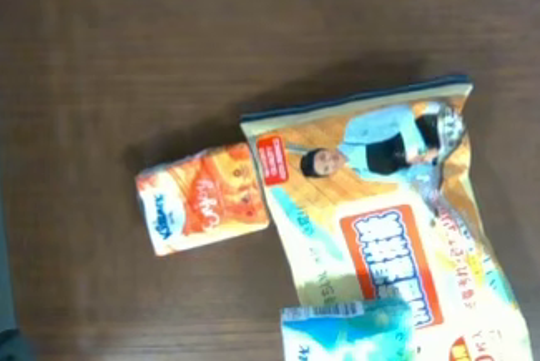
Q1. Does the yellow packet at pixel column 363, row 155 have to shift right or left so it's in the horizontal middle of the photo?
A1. left

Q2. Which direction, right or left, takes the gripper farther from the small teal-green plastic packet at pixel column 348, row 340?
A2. left

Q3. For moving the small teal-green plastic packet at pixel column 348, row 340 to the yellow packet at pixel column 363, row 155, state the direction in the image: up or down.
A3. up

